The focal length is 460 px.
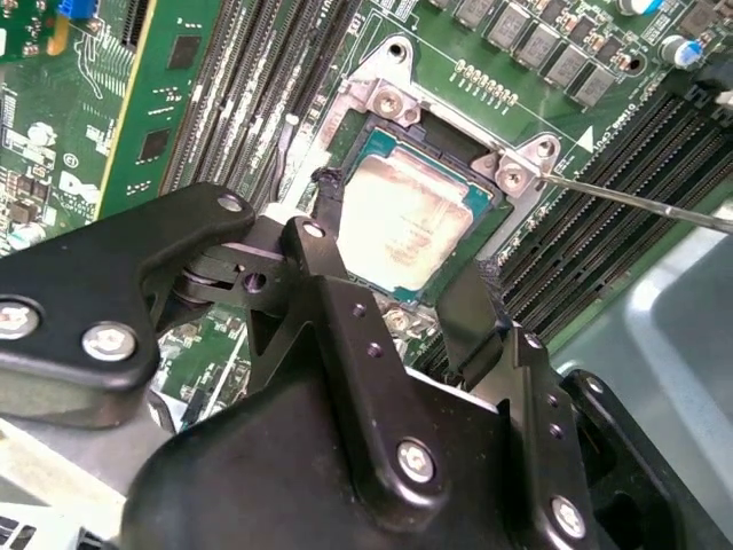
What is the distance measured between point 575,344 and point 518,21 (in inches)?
4.86

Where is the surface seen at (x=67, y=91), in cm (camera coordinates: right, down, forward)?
(-9.7, -5.9, 14.7)

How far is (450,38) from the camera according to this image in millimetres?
130

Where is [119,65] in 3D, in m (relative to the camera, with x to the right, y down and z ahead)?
(-0.077, -0.065, 0.142)

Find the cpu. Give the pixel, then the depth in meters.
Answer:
(407, 224), 0.154 meters

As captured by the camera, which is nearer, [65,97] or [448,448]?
[448,448]

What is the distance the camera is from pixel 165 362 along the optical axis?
213 mm

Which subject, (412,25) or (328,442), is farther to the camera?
(412,25)

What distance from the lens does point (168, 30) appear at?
111 millimetres

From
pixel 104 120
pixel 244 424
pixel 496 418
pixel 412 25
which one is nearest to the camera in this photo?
pixel 244 424

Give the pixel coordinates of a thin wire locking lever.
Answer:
(641, 201)

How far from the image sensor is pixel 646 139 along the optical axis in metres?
0.141

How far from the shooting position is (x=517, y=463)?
75 mm

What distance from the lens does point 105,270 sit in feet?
0.229

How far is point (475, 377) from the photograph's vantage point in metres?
0.120

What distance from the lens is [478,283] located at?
0.140 m

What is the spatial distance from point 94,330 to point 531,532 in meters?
0.066

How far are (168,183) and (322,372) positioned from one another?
4.36 inches
